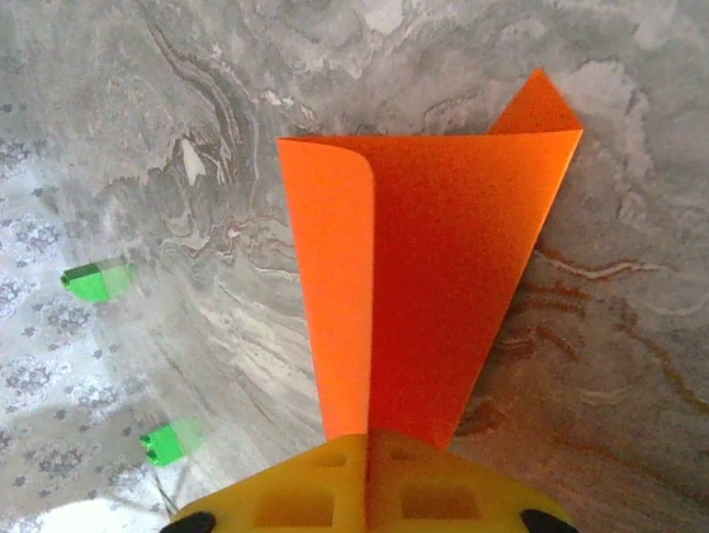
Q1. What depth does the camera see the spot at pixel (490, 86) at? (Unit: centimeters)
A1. around 8.1cm

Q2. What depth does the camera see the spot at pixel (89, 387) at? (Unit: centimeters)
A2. around 66.9cm

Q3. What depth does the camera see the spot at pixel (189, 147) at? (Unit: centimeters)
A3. around 19.7cm

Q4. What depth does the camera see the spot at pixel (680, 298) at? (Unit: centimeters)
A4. around 6.7cm

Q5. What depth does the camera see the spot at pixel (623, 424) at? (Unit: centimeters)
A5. around 8.0cm

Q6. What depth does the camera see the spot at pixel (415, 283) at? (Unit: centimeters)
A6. around 8.3cm

